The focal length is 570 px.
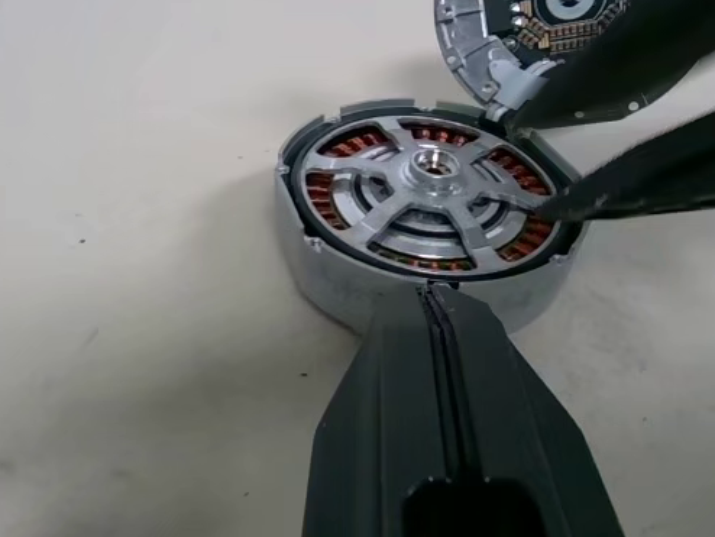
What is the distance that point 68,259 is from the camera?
0.174 meters

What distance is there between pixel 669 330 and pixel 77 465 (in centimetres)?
16.3

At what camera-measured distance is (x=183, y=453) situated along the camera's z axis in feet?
0.432

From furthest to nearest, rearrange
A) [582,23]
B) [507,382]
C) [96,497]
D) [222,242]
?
[222,242], [582,23], [96,497], [507,382]

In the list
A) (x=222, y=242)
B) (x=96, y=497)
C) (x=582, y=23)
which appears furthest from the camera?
(x=222, y=242)

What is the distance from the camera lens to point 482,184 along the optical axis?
16.0 cm

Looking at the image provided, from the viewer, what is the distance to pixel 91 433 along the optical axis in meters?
0.134

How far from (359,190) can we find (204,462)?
0.257 ft

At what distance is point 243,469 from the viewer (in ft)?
0.426

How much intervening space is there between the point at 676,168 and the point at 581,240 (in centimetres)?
4.2

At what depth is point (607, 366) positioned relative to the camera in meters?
0.157

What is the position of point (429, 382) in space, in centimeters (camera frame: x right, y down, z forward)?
(0.9, 1.3, 6.8)

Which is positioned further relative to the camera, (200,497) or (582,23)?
(582,23)

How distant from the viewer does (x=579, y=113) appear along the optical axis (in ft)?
0.436

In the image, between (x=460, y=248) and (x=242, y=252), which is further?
(x=242, y=252)

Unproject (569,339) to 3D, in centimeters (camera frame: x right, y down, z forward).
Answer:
(6.2, 2.1, 16.4)

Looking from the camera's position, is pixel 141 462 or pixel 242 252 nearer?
pixel 141 462

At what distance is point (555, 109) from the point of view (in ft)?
0.436

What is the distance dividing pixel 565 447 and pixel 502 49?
0.140 metres

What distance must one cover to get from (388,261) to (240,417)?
5.2 centimetres

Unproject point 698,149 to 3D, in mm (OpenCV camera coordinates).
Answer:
(70, -24, 113)

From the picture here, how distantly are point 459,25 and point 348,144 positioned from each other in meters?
0.051

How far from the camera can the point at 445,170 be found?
0.532 feet
